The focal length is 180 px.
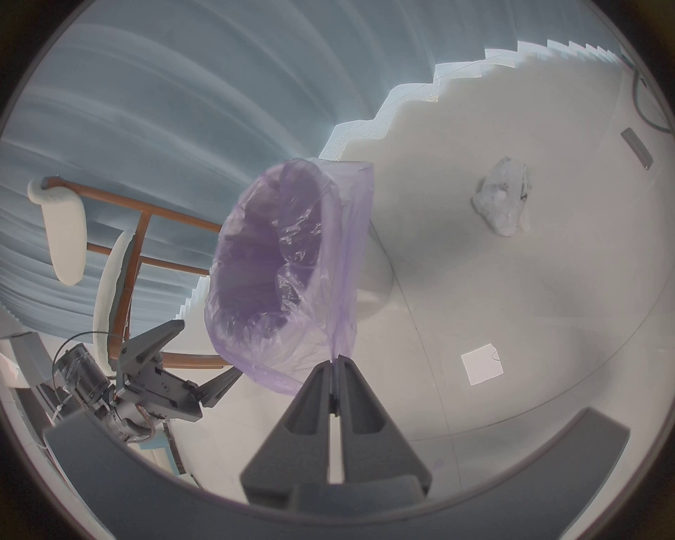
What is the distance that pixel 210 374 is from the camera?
74.1 centimetres

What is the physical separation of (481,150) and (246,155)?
0.587 meters

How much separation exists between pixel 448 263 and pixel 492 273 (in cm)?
7.7

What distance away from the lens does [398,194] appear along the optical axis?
368 millimetres

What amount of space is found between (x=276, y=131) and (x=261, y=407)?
2.672ft

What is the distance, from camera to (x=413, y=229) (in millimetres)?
337

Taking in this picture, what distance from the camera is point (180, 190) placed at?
42.4 centimetres

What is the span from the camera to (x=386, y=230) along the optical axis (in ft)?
1.211

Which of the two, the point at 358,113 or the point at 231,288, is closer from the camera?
the point at 231,288

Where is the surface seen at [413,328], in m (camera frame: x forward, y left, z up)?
(0.300, -0.136, -0.102)

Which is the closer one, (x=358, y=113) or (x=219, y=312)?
(x=219, y=312)

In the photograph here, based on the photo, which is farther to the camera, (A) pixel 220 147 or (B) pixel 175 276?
(B) pixel 175 276

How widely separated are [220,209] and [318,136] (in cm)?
40.4

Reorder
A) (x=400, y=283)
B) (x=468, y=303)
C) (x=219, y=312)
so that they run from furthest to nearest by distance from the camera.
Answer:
(x=400, y=283) > (x=468, y=303) > (x=219, y=312)

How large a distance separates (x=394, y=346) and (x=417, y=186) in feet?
1.068

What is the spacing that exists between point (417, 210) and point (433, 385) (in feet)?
1.080

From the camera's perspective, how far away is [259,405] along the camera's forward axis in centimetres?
48.6

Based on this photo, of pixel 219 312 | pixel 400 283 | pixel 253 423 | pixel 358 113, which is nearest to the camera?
pixel 219 312

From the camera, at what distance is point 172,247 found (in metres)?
0.578

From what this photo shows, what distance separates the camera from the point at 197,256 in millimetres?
688

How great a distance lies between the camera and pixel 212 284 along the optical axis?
0.690 ft

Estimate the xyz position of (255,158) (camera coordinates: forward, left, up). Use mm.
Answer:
(454, 240, 329)

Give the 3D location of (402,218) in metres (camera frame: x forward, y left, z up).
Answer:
(0.354, -0.134, 0.107)
